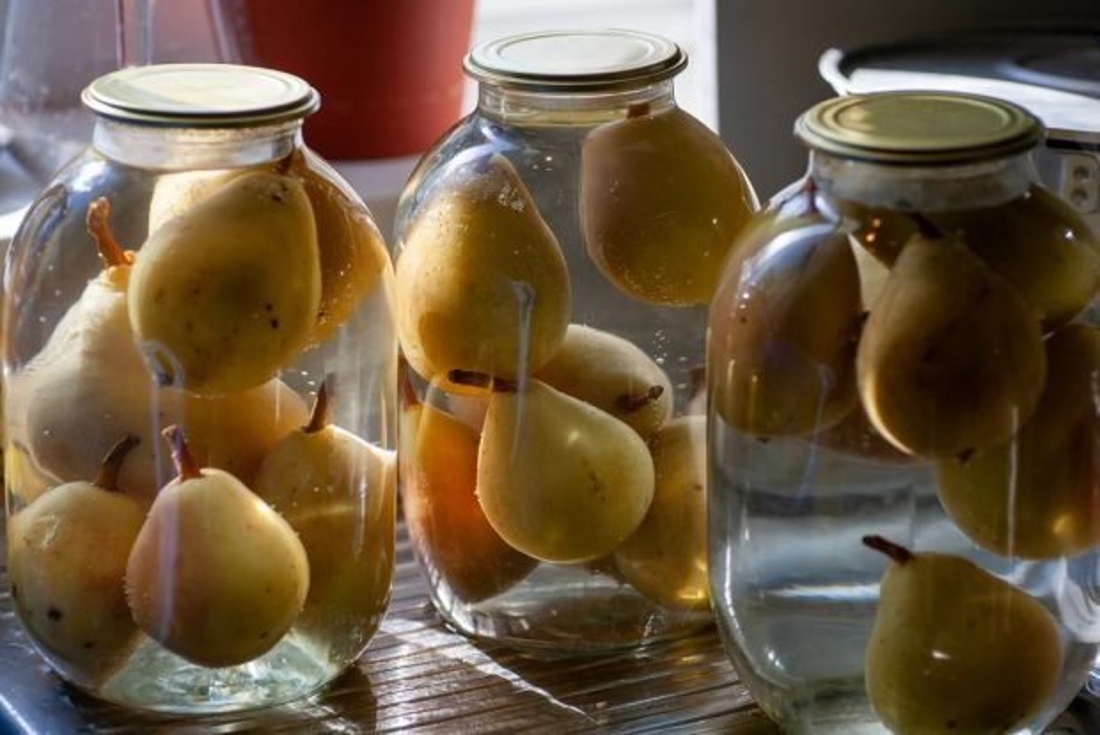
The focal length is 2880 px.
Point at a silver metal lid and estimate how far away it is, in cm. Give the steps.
Location: (201, 96)
Edge pixels: (82, 94), (318, 96)
Span in the image = sqrt((318 - 82)^2 + (96 - 94)^2) = 236 px
Actual span: about 8.8 cm
Distance = focal length * actual span / span in the image = 2880 * 8.8 / 236 = 107.4 cm
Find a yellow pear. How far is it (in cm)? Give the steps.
Location: (334, 515)
Edge pixels: (322, 384), (355, 625)
Span in the image = sqrt((355 - 322)^2 + (625 - 384)^2) = 243 px
Actual span: about 9.3 cm
Distance = focal length * actual span / span in the image = 2880 * 9.3 / 243 = 110.2 cm
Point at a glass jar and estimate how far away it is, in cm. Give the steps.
Location: (565, 345)
Edge pixels: (549, 648), (581, 31)
Span in the image = sqrt((581 - 549)^2 + (648 - 31)^2) = 618 px
Actual span: about 24.0 cm
Distance = focal length * actual span / span in the image = 2880 * 24.0 / 618 = 111.8 cm
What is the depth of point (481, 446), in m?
1.11
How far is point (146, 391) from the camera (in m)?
1.08
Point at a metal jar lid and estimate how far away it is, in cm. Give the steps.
Location: (919, 128)
Edge pixels: (795, 126), (1042, 130)
Span in the image = sqrt((1042 - 795)^2 + (130 - 126)^2) = 247 px
Actual span: about 8.7 cm
Distance = focal length * actual span / span in the image = 2880 * 8.7 / 247 = 101.4 cm
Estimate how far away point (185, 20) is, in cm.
149.9
